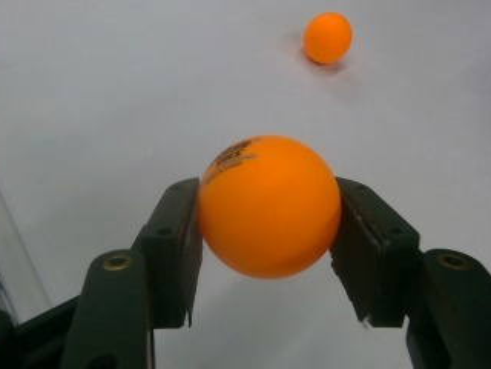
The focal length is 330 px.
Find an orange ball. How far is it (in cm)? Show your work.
Position in the image: (329, 31)
Endpoints: (304, 38), (352, 38)
Size in pixels = 352 - 304 = 48 px
True size: about 3.8 cm
Distance from the camera = focal length * true size / size in pixels = 330 * 3.8 / 48 = 26.1 cm
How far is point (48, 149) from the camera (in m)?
0.199
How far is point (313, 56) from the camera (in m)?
0.281
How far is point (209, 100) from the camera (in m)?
0.244
